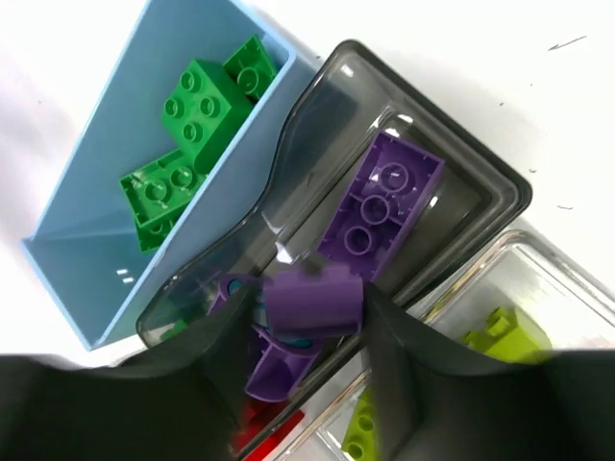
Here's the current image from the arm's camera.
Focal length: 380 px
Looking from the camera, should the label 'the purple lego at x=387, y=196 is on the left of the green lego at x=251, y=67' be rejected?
Yes.
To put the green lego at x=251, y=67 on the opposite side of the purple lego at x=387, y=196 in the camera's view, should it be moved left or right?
Right.
